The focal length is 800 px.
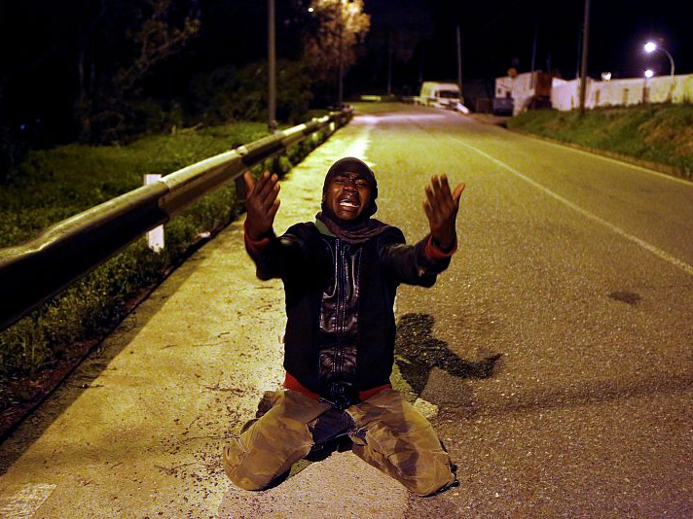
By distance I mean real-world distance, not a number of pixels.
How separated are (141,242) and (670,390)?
454 cm

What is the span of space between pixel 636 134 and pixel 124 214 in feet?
67.2

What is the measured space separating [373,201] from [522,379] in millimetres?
1523

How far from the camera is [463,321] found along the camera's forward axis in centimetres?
545

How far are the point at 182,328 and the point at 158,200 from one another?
4.26 feet

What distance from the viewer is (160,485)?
315 cm

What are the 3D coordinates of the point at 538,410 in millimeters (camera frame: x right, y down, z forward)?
(950, 748, 3930)

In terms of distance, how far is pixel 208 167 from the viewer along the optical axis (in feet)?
25.6

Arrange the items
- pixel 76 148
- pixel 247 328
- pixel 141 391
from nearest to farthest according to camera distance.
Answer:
pixel 141 391 < pixel 247 328 < pixel 76 148

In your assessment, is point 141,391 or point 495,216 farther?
point 495,216

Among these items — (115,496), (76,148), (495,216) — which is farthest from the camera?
(76,148)

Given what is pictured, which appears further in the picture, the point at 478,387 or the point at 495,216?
the point at 495,216

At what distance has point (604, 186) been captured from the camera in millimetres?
13526

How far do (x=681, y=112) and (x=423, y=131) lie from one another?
11.5 meters

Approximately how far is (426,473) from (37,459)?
1631mm

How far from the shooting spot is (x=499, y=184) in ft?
43.1

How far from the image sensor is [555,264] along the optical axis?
7173mm

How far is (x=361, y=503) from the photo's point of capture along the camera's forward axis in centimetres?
304

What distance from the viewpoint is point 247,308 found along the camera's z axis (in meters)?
5.65

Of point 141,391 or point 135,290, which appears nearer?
point 141,391

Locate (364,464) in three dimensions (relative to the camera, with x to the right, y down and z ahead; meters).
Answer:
(0.08, 0.87, 3.39)

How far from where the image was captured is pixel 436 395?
13.5 feet

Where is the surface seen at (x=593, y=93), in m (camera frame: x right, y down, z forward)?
(11.77, -7.92, 37.95)
